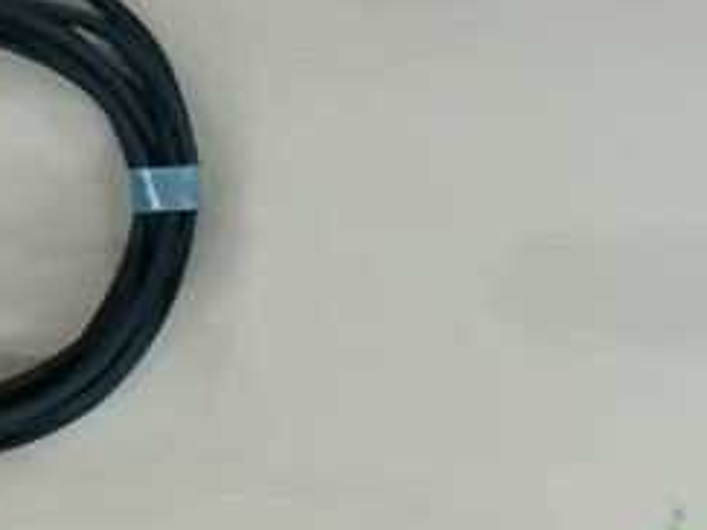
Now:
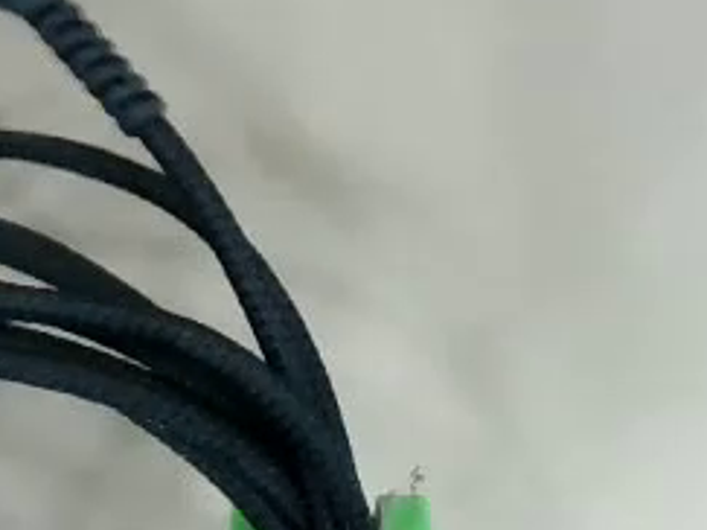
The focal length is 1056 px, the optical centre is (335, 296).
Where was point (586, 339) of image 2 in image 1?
[269, 130]
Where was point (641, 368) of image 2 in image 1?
[315, 153]
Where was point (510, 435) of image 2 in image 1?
[220, 214]
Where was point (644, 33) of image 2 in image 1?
out of view
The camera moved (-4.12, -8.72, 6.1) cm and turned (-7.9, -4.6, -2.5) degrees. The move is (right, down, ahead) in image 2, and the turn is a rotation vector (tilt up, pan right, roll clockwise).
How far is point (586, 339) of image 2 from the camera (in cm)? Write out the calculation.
In image 1: (269, 130)
Lens distortion: small
Without the rotation = (269, 130) rotated by (7.9, 4.6, 2.5) degrees = (364, -24)
Disparity in y = -24 - 339 = -363 px
Pixels from centre = -24 - 296 = -320 px
Depth = (focal length × move down - pixels from centre × move ahead) / disparity = (1056 × (-8.72) - (-320) × 6.1) / (-363) = (-9208.32 - (-1952)) / (-363) = -7256.32 / (-363) = 20.0 cm
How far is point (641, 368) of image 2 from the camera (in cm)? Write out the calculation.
In image 1: (315, 153)
Lens distortion: too large to triangulate
Estimated depth ≈ 20.1 cm
